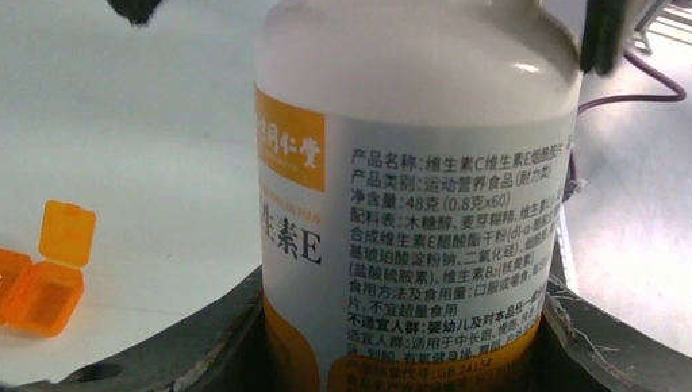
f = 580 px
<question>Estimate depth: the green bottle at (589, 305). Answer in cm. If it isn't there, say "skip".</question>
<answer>skip</answer>
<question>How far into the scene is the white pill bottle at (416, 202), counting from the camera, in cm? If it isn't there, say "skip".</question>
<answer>Looks like 7.5 centimetres.</answer>
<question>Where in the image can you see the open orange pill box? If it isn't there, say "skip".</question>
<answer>(25, 276)</answer>
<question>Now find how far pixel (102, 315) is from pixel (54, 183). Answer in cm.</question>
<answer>Roughly 10.6 centimetres.</answer>
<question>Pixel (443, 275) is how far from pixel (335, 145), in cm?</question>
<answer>approx 2.3 centimetres</answer>
